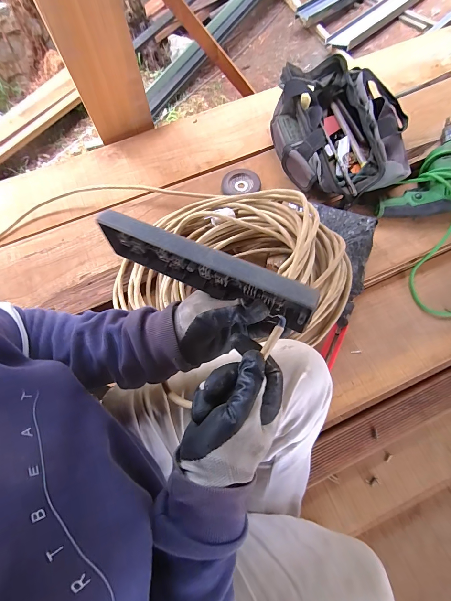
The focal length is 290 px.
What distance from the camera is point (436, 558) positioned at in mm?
654

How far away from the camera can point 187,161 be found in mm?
711

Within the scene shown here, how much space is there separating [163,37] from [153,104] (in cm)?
50.4

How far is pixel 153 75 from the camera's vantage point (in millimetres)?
2237

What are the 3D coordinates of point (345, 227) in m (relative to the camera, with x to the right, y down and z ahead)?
(0.230, -0.140, 0.558)

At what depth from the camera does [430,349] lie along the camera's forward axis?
0.58 m

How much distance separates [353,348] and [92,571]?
52.8 centimetres

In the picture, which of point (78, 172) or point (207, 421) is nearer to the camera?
point (207, 421)

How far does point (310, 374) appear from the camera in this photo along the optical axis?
393 millimetres

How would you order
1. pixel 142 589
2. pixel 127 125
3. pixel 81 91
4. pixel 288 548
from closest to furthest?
pixel 142 589, pixel 288 548, pixel 81 91, pixel 127 125

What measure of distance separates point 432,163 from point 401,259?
226 mm

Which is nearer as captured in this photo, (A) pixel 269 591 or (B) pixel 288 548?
(A) pixel 269 591

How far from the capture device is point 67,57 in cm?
59.4

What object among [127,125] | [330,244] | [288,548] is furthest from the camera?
[127,125]

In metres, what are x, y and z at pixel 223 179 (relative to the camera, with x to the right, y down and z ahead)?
(-0.004, -0.268, 0.647)

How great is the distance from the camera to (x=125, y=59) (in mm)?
650

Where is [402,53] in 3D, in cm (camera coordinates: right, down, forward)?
(50.6, -70.4, 82.9)

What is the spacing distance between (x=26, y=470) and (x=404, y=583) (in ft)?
2.77

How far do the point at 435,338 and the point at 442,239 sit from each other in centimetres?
21.5

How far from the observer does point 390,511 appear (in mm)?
607

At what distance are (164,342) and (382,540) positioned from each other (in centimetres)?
75.4

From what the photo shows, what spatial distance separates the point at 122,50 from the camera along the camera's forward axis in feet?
2.09

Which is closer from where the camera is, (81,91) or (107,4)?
(107,4)
